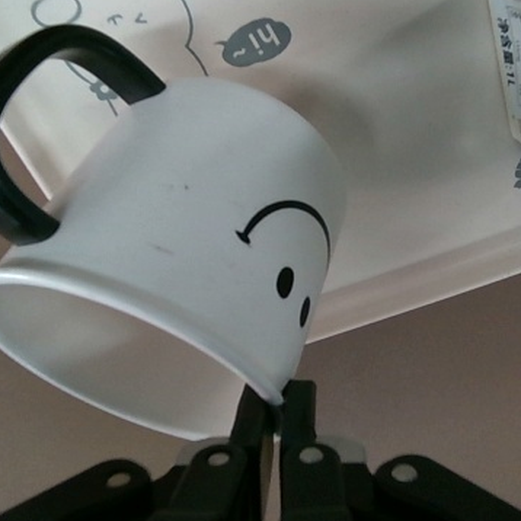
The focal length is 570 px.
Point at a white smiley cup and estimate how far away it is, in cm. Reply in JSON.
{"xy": [157, 288], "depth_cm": 12.4}
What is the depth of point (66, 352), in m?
0.17
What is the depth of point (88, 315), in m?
0.17
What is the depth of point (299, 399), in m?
0.15
